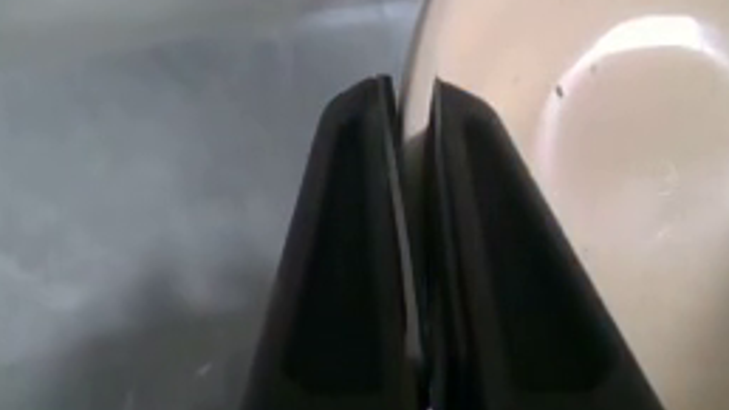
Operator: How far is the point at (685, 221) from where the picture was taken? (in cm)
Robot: 18.5 cm
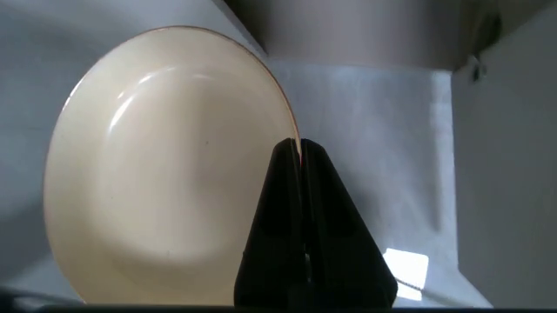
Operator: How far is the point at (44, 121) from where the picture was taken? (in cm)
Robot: 60.9 cm
